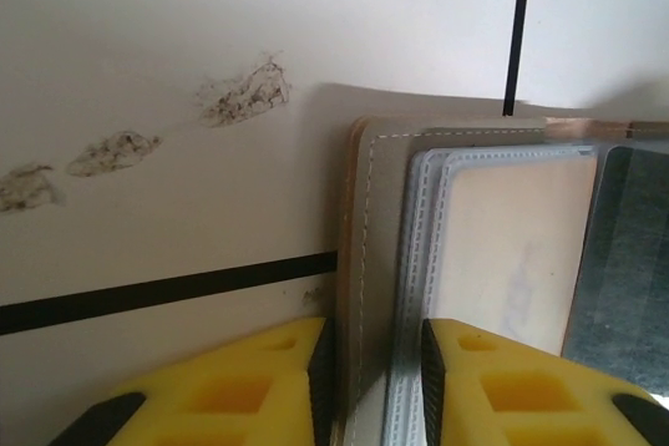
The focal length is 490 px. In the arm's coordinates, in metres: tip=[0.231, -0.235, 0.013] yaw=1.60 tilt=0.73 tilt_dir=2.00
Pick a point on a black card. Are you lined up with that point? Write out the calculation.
Black card: pixel (649, 259)
Spot straight below the gripper: (378, 340)
Error right in the picture ≈ 0.082 m
Error up in the picture ≈ 0.000 m
Picture right, in the arm's axes = (cos(yaw), sin(yaw)) = (cos(1.60), sin(1.60)) = (-0.029, 1.000)
Picture up, in the arm's axes = (-sin(yaw), cos(yaw)) = (-1.000, -0.029)
Move = error right × picture right + error up × picture up = 0.082 × (-0.029, 1.000) + 0.000 × (-1.000, -0.029) = (-0.002, 0.082) m
Goal = tip + move = (0.231, -0.235) + (-0.002, 0.082) = (0.229, -0.153) m
Distance to move = √((-0.002)² + 0.082²) = 0.082 m
Lined up (within 0.02 m)? 0.082 ≥ 0.02, so no
